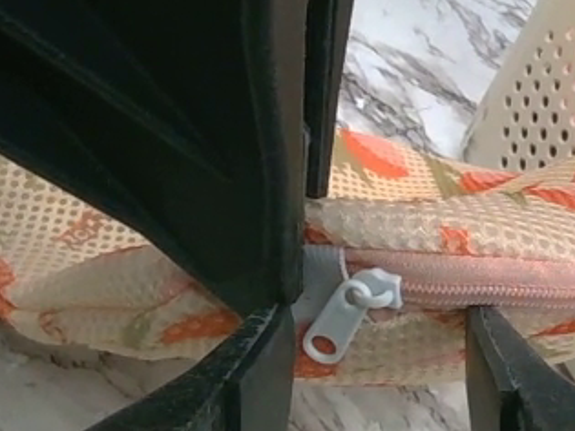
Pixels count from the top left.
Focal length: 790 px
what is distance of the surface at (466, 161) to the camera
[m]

0.40

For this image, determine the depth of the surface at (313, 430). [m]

0.30

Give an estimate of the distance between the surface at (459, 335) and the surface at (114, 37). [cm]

8

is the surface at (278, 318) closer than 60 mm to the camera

No

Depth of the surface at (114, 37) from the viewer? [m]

0.12

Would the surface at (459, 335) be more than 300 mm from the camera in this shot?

No

